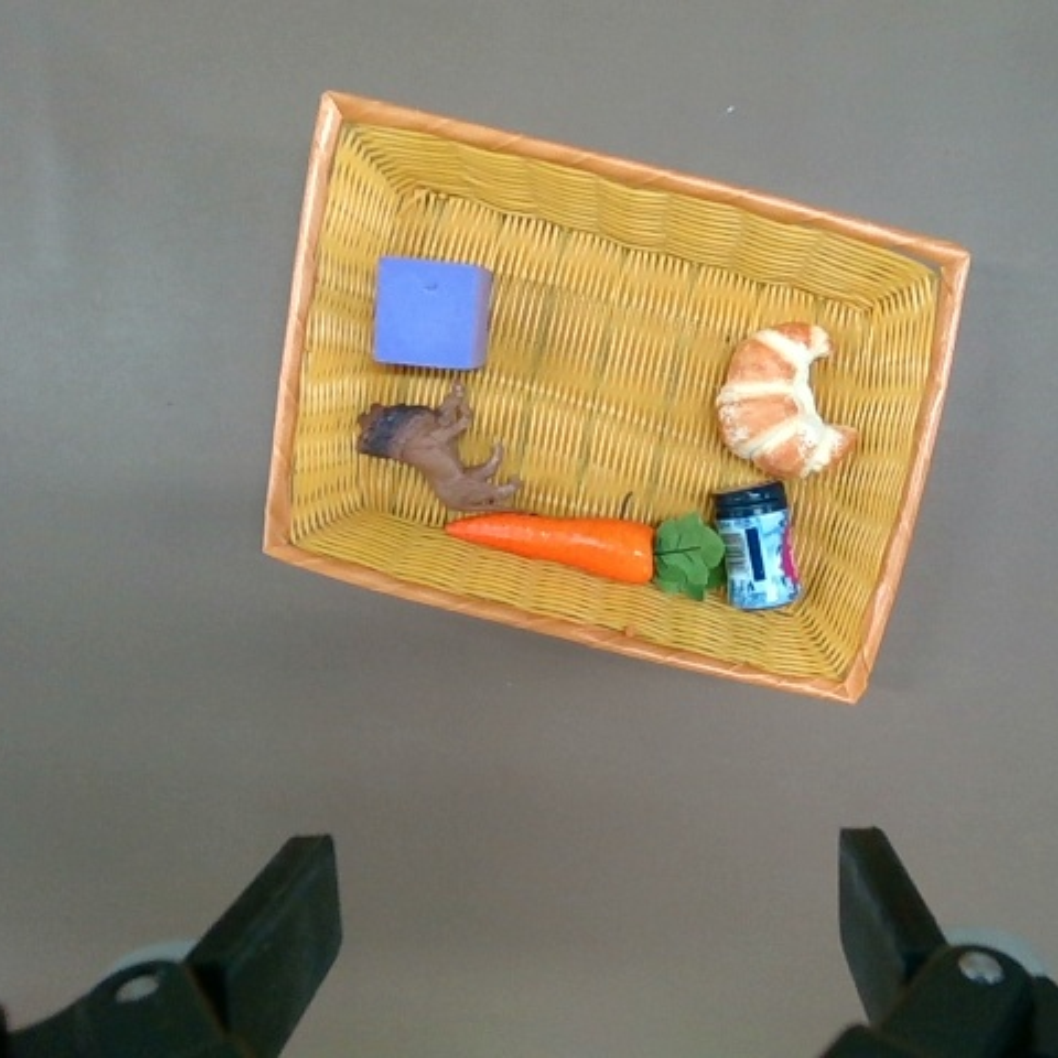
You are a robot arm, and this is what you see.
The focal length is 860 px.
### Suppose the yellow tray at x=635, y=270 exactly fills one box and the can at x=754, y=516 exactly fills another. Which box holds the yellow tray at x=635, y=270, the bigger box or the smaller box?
The bigger box

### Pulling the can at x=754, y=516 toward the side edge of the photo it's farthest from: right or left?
Left

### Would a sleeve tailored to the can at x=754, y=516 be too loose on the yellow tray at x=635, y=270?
No

